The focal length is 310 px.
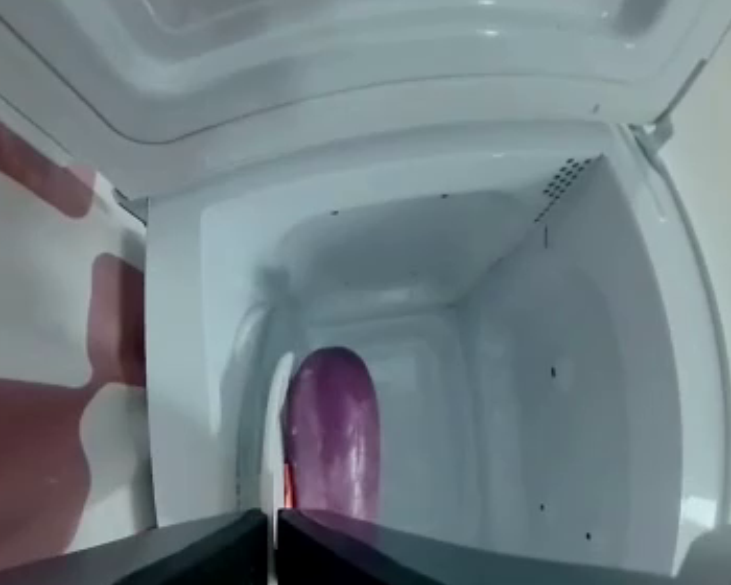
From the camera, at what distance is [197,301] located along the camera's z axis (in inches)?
4.34

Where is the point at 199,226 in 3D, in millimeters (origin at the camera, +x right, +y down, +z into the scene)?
(-66, -30, 119)

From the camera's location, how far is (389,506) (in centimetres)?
31.5

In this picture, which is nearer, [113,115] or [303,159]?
[113,115]

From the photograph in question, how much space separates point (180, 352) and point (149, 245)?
0.051 meters

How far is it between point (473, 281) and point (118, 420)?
30.3 cm

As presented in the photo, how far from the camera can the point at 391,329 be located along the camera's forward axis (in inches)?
14.78

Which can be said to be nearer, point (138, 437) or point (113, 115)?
point (113, 115)

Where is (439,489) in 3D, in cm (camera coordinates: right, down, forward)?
(9.5, 21.6, 32.4)

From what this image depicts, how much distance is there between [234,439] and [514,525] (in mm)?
294

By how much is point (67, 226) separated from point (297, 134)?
0.100 meters

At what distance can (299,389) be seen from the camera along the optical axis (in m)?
0.143

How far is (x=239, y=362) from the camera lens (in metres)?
0.134

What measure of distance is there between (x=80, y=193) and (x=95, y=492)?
0.130 meters

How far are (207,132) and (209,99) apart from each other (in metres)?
0.013

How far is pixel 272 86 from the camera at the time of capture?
0.092m

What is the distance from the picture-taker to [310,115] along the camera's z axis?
106 mm

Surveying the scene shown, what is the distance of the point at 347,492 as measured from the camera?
0.135 metres

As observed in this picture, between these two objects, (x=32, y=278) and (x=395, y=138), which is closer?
(x=32, y=278)

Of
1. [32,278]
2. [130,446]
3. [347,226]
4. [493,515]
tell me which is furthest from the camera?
[493,515]

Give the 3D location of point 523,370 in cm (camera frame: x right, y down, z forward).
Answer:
(13.8, 6.2, 26.9)

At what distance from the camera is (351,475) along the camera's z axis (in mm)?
138

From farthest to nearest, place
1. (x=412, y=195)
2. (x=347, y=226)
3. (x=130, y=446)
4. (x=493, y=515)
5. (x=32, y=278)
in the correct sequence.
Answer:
1. (x=493, y=515)
2. (x=347, y=226)
3. (x=412, y=195)
4. (x=130, y=446)
5. (x=32, y=278)
